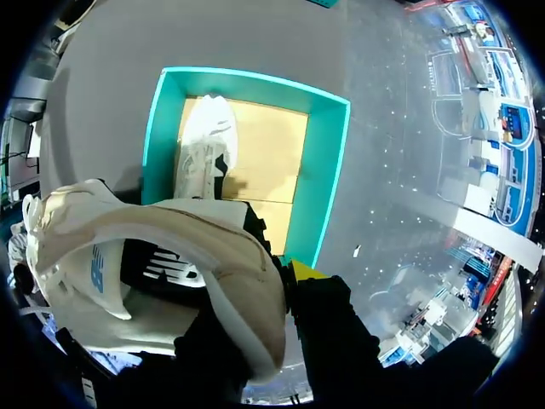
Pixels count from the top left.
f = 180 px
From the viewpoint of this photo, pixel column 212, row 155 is 0.27 m away.
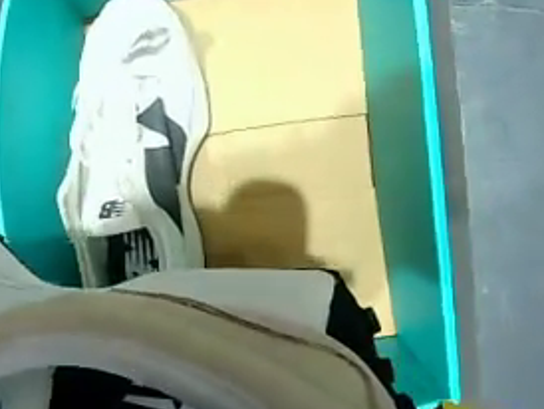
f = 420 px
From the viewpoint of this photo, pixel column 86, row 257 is 0.29 m away.
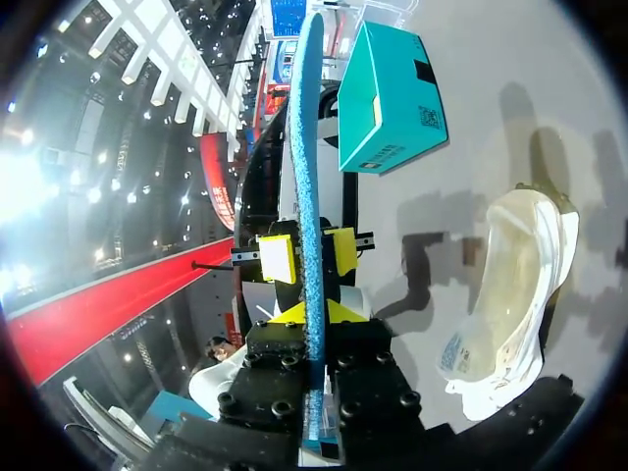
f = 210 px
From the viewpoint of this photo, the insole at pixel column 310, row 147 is 0.07 m away.
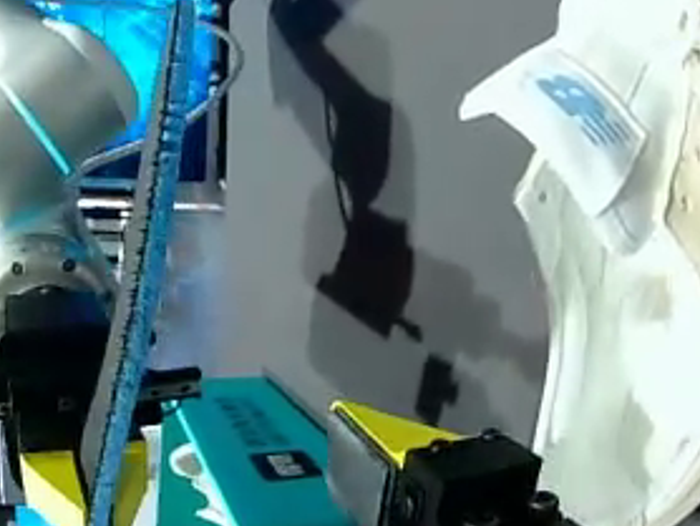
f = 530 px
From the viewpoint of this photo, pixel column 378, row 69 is 0.46 m away.
